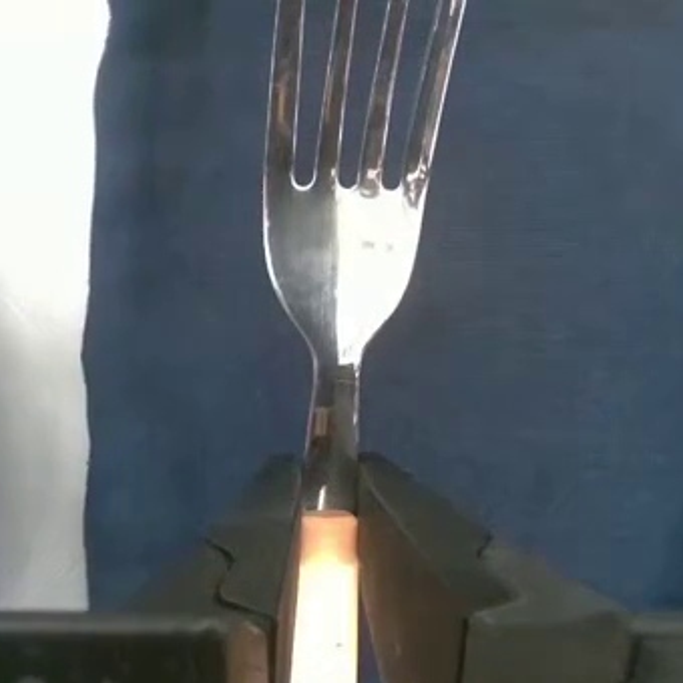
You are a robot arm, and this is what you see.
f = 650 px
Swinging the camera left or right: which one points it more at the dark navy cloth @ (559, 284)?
right
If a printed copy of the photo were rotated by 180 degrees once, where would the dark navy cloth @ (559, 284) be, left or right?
left
